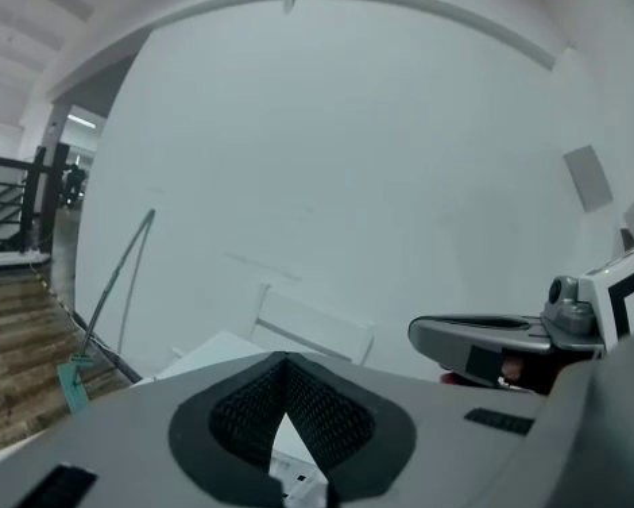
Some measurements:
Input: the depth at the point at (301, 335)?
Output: Approx. 0.568 metres
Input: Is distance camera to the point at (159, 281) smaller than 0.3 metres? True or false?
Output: False
